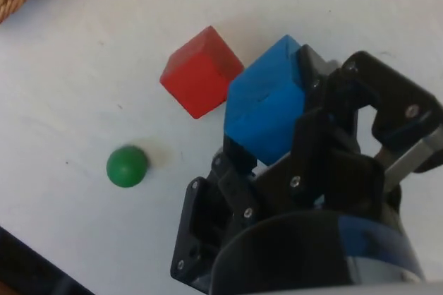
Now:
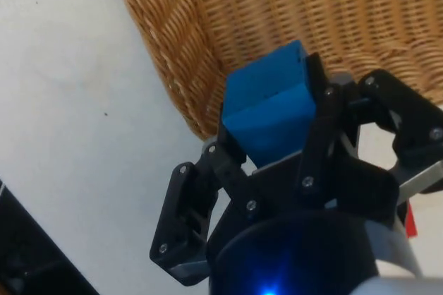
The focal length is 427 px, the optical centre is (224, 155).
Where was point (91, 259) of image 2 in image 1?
[0, 210]
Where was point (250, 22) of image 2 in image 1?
out of view
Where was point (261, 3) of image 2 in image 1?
out of view
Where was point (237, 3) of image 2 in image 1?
out of view
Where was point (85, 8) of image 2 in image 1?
out of view
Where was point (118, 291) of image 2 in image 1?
[42, 240]
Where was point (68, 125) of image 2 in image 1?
out of view
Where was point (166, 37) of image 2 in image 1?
out of view
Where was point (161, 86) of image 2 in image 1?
out of view
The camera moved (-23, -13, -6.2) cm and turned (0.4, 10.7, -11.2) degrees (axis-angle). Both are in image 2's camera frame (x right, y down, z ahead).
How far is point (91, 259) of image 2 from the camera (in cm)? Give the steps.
Same point in image 1: (0, 210)
Lens distortion: small
With the camera's turn undone = (0, 210) rotated by (-0.4, -10.7, 11.2) degrees = (-122, 162)
Parallax in x = -122 − 91 = -213 px
Pixels from centre = -122 − 224 = -346 px
Depth = (focal length × move right − pixels from centre × move ahead) ÷ parallax = (427 × (-23) − (-346) × (-6.2)) ÷ (-213) = (-9821 − 2145.2) ÷ (-213) = -11966.2 ÷ (-213) = 56.2 cm
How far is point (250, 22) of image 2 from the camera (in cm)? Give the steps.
Same point in image 1: out of view, so can't triangulate
Depth ≈ 34.5 cm
